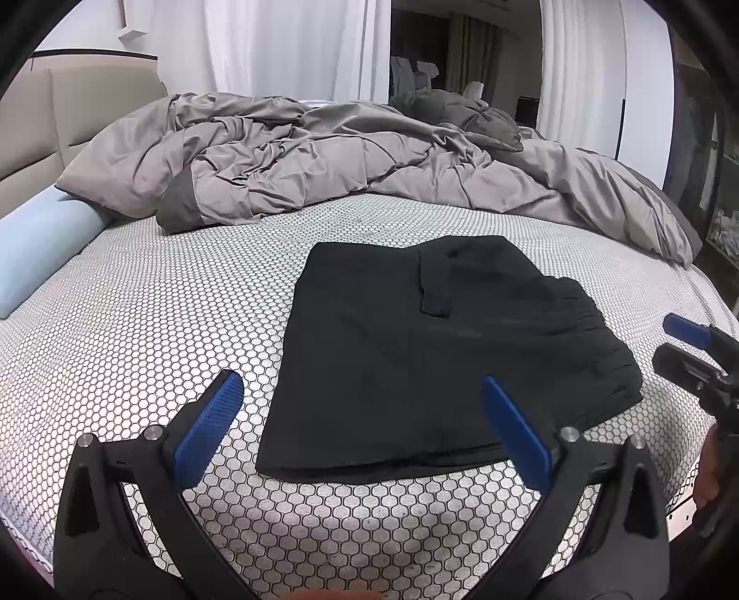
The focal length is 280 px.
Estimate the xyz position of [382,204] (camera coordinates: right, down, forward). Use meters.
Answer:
(0.056, -0.233, 0.684)

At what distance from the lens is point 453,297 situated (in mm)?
295

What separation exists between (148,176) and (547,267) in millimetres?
962

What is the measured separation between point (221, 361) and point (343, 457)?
17.1 cm

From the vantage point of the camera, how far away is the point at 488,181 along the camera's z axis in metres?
0.724

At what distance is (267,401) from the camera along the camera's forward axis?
9.29 inches

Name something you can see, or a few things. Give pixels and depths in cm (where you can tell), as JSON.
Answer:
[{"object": "honeycomb-patterned bed sheet", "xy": [139, 323], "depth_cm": 29.2}, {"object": "crumpled grey duvet", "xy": [345, 156], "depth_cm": 69.5}, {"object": "light blue bolster pillow", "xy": [42, 244]}]

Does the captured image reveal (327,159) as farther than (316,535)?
Yes

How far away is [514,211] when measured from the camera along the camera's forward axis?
28.43 inches

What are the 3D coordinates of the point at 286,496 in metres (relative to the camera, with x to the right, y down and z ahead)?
(-0.053, 0.143, 0.166)

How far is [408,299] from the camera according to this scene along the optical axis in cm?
29.0

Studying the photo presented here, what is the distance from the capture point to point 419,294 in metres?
0.295

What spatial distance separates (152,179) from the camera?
0.556 meters

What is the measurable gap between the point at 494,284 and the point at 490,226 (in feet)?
1.190

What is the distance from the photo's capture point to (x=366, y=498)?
170 mm

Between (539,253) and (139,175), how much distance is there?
992 millimetres

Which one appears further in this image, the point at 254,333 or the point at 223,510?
the point at 254,333

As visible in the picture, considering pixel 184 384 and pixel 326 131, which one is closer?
pixel 184 384
